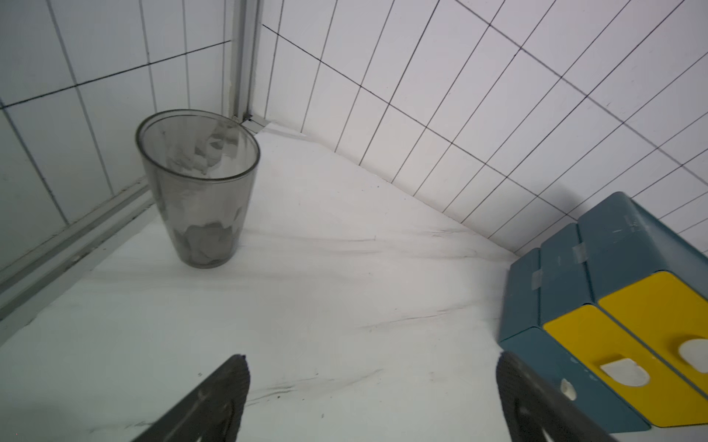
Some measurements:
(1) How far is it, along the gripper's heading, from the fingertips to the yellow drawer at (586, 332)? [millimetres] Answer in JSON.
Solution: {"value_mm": 153}
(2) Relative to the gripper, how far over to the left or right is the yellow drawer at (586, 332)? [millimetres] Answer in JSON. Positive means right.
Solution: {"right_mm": 274}
